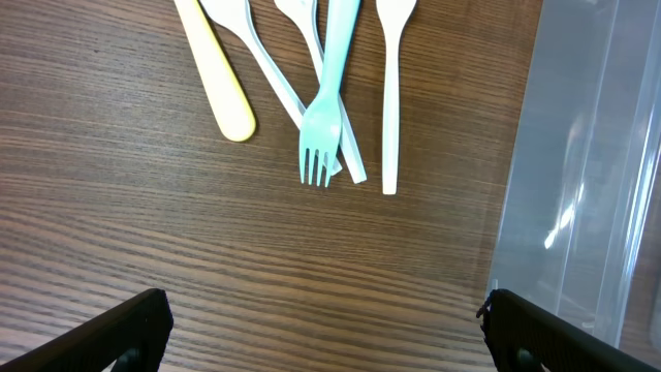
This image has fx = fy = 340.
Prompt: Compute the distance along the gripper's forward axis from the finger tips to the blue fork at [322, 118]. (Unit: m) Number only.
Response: 0.135

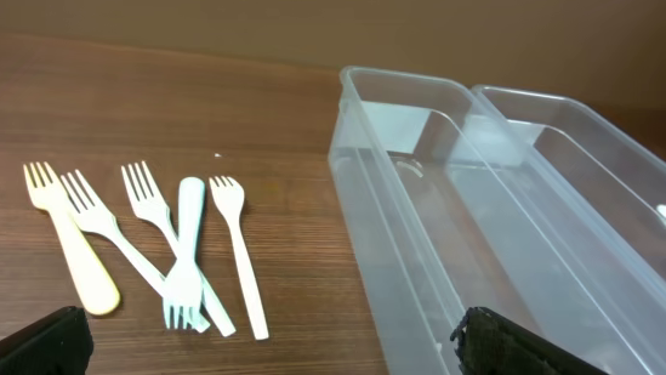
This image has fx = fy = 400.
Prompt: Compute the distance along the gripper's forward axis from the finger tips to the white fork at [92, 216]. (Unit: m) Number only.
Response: 0.194

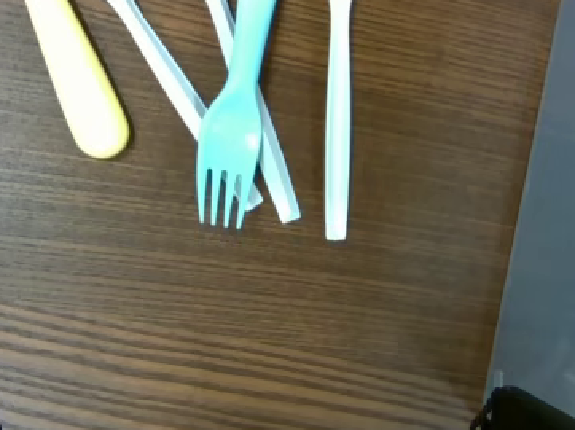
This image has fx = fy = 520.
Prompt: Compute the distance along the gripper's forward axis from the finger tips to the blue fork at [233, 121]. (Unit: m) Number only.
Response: 0.135

